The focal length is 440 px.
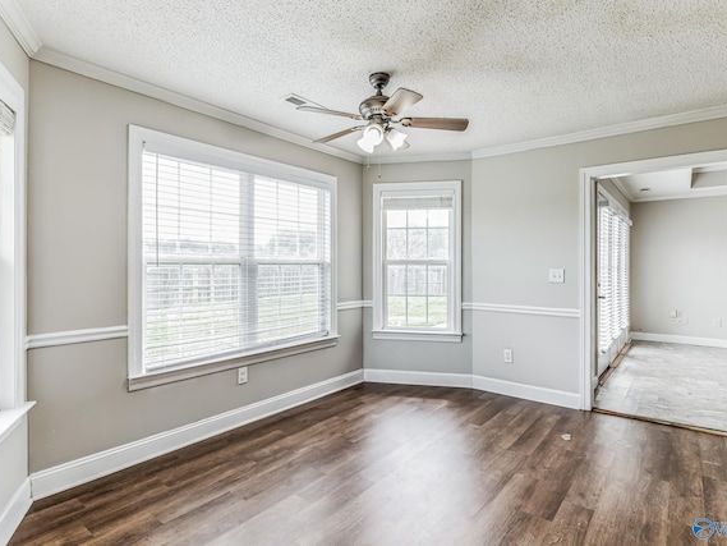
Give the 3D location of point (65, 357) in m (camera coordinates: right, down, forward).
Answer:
(-1.67, 0.47, 2.44)

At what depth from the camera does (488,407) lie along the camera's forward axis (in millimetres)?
3854

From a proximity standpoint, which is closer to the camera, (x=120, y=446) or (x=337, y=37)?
(x=337, y=37)

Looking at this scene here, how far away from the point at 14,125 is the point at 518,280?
3.85m

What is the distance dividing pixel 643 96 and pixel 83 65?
3.53m

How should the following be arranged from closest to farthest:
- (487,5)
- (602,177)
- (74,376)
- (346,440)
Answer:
(487,5) → (74,376) → (346,440) → (602,177)

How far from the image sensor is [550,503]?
2.32 metres

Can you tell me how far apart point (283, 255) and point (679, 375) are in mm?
4627

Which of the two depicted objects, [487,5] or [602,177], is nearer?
[487,5]

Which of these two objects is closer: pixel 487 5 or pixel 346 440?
pixel 487 5

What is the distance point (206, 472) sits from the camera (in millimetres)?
2642

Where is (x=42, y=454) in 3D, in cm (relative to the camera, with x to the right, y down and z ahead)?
(-174, 98, 236)

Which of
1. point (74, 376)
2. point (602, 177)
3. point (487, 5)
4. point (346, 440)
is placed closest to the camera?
point (487, 5)

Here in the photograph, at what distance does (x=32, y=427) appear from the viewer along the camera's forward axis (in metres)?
2.31

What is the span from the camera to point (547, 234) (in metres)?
3.98

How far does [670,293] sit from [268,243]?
6511 millimetres

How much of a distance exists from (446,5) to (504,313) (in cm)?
297

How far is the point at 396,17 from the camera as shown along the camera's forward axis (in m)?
2.03

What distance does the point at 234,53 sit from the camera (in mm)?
2388

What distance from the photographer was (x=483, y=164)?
14.2ft

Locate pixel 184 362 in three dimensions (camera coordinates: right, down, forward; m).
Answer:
(-1.25, 0.62, 3.03)

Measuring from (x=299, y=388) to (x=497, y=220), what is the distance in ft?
8.08

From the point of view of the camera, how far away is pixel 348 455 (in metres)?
2.88
